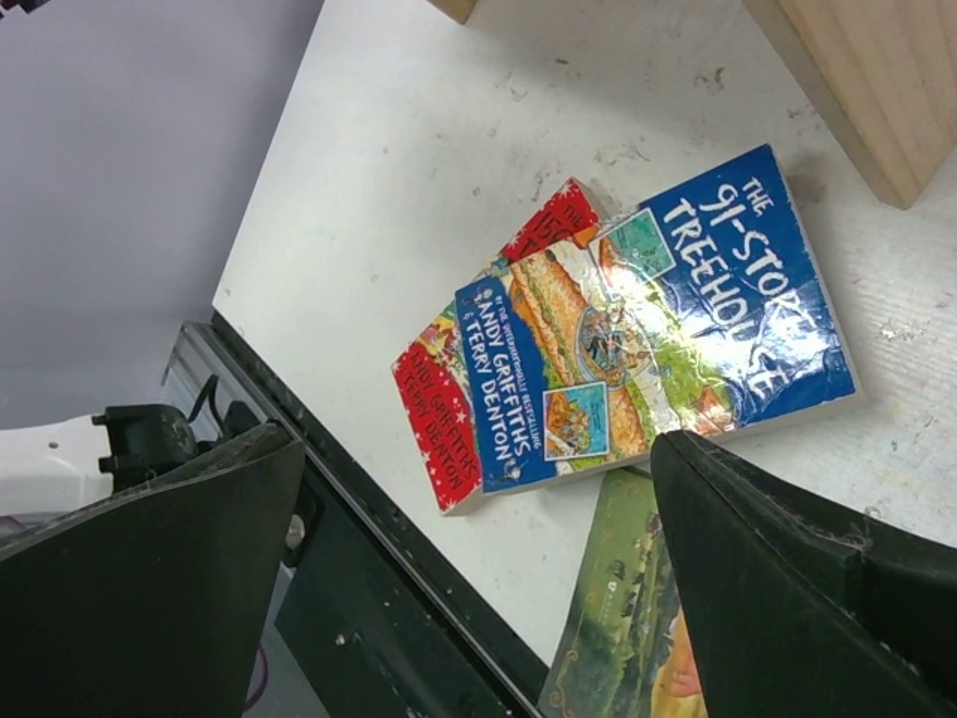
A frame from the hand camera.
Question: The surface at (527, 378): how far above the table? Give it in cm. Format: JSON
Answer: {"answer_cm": 5.0}

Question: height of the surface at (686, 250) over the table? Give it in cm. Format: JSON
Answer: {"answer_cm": 4.0}

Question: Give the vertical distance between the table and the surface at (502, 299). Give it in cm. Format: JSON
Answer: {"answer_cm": 5.2}

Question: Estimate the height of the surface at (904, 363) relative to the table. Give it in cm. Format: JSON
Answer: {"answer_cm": 0.0}

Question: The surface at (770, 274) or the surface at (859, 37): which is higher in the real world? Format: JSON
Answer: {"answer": "surface at (859, 37)"}

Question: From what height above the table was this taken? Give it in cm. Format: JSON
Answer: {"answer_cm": 33.3}

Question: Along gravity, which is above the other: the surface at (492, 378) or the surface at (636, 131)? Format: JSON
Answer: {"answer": "surface at (492, 378)"}

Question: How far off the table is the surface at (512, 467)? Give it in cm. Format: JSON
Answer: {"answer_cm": 5.2}

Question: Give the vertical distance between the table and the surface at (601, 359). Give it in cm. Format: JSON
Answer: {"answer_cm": 4.5}

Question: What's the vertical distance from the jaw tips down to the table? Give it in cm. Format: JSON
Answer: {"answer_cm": 22.4}

